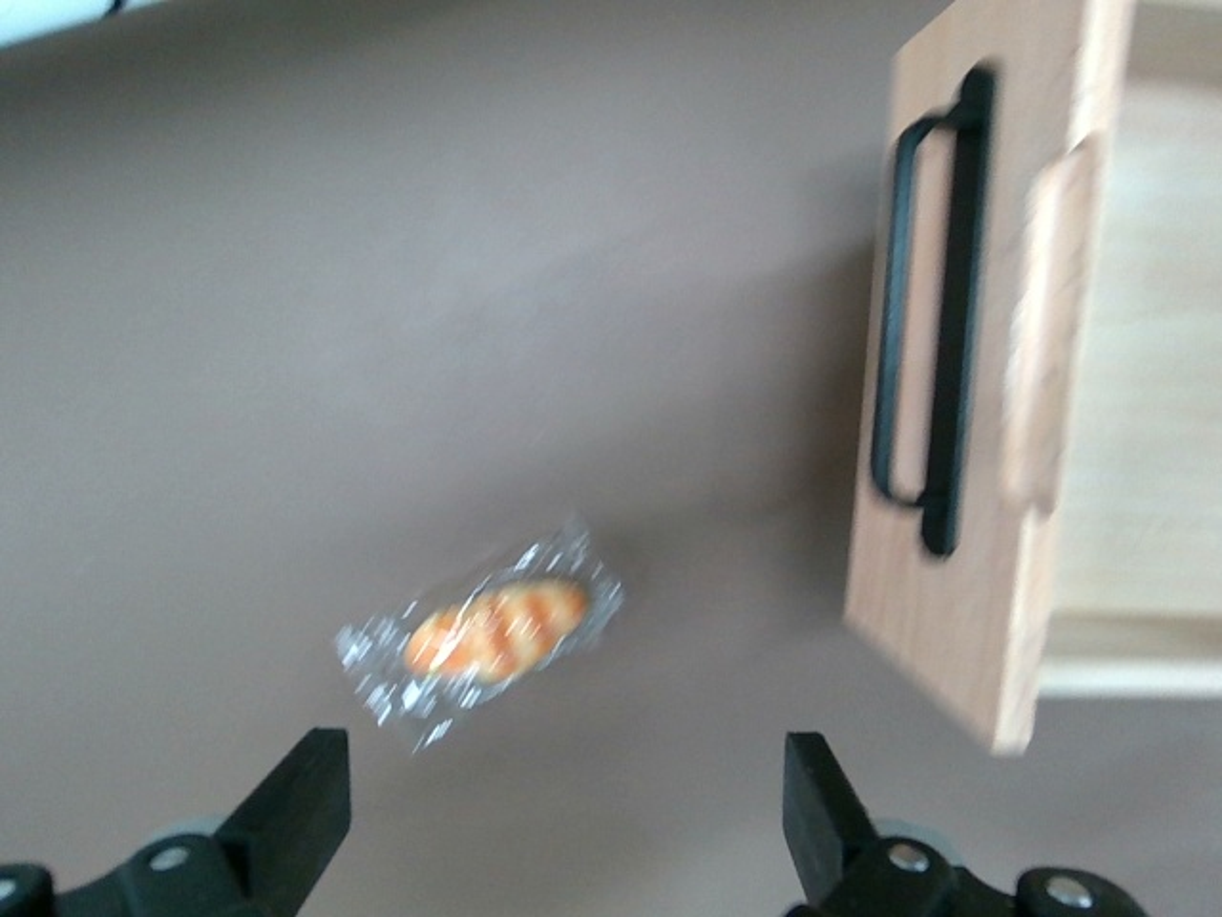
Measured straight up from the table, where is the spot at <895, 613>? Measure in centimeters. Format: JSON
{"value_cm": 18.0}
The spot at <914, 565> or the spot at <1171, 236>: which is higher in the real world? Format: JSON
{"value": "spot at <914, 565>"}
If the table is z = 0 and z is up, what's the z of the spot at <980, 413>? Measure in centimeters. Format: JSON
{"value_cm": 24.4}
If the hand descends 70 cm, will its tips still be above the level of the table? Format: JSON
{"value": false}
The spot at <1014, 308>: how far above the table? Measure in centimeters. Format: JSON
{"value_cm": 26.4}
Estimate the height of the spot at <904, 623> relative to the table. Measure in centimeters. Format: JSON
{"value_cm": 19.0}
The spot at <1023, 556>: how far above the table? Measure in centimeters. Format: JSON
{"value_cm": 27.8}
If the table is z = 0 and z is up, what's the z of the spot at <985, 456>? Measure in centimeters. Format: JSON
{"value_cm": 24.9}
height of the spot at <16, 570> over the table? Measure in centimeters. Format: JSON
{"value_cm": 0.0}
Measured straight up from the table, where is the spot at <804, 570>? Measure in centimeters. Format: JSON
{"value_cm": 0.0}
